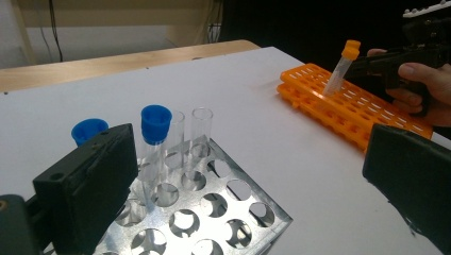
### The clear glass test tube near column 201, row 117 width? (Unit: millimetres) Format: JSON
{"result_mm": 13}

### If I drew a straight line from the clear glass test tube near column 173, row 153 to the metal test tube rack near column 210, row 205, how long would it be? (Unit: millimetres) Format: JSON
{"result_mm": 46}

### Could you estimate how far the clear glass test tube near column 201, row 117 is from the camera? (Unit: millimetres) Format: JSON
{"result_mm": 163}

